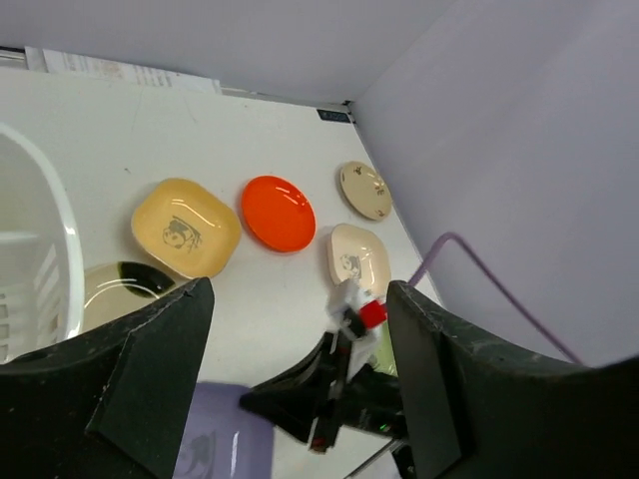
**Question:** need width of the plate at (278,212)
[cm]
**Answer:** 15.0

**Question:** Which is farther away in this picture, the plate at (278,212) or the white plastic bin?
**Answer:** plate

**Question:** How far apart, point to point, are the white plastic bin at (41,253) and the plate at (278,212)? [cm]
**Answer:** 39.2

